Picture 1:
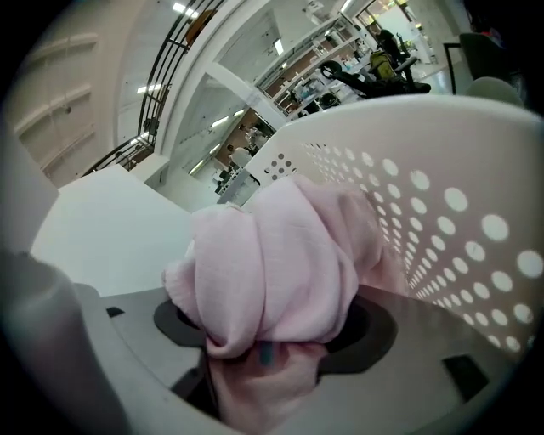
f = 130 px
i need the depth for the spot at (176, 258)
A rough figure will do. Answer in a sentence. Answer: That's 0.9 meters.
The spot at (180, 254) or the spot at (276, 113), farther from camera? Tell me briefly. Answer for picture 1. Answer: The spot at (276, 113), by depth.
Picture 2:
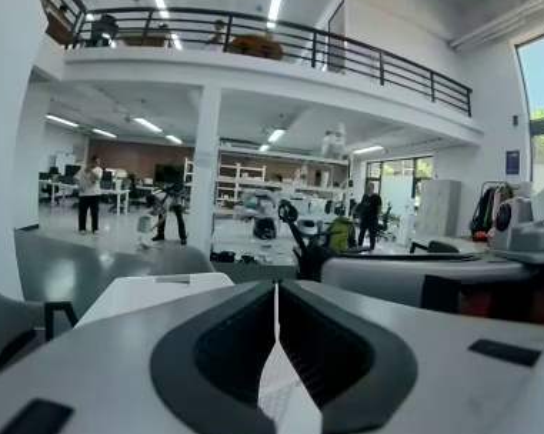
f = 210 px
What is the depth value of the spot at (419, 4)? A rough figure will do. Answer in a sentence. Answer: I'd estimate 2.6 meters.
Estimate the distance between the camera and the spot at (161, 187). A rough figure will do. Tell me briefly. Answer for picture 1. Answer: Somewhere near 3.4 meters.
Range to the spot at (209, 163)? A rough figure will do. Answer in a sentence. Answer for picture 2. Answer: I'd say 2.6 meters.
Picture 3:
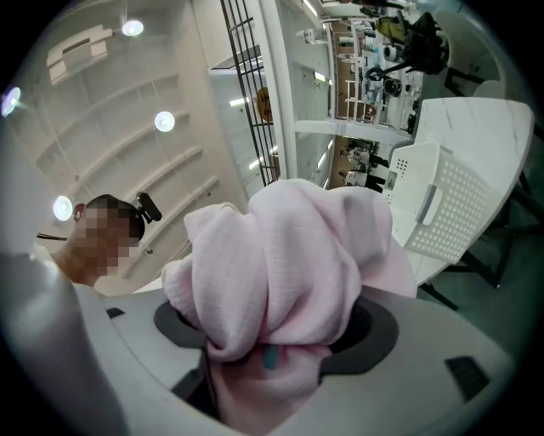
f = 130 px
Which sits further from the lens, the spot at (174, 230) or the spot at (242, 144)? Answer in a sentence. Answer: The spot at (242, 144) is deeper.
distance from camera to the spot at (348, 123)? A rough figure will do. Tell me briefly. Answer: 1.9 meters or so.
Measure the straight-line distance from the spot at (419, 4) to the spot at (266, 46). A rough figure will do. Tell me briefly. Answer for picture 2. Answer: approx 3.7 meters
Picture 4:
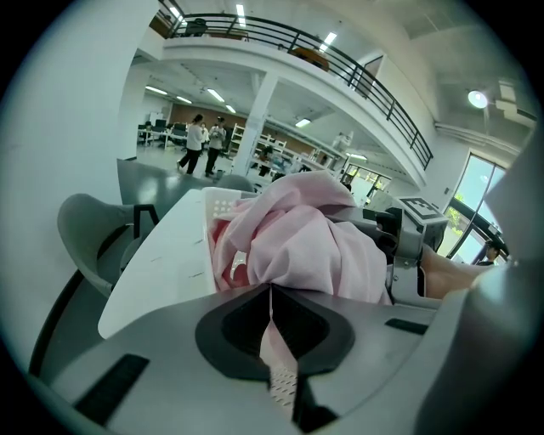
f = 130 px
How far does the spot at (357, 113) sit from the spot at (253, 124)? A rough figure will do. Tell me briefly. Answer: Just about 2.1 meters.
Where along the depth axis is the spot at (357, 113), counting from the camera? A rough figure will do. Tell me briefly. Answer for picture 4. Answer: 1.8 meters.
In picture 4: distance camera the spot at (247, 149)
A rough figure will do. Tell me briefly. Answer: Looks like 2.2 meters.
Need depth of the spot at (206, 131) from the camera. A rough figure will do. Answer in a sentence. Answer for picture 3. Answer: The camera is 3.9 meters from the spot at (206, 131).
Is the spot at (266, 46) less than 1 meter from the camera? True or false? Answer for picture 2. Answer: false
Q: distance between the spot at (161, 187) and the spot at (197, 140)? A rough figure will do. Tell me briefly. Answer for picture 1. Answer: Roughly 2.1 meters in a straight line.
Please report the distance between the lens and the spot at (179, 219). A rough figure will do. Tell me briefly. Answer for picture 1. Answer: Somewhere near 1.1 meters.
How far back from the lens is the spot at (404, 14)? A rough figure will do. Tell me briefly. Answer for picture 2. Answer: 2.9 meters or so.
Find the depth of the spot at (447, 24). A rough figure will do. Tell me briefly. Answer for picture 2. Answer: 2.8 meters, roughly.
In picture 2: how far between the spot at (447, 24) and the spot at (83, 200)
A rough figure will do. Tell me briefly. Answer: Somewhere around 8.8 meters.
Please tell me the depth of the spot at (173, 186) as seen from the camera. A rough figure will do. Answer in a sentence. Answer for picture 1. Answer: That's 3.7 meters.
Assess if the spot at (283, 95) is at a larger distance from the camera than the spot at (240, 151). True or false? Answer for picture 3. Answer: false
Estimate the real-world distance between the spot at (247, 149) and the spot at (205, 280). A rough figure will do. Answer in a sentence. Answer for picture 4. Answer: I get 2.4 meters.
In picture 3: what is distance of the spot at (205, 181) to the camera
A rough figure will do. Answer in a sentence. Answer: It's 5.3 meters away.
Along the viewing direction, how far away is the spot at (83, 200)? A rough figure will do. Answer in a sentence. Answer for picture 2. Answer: The depth is 3.5 meters.
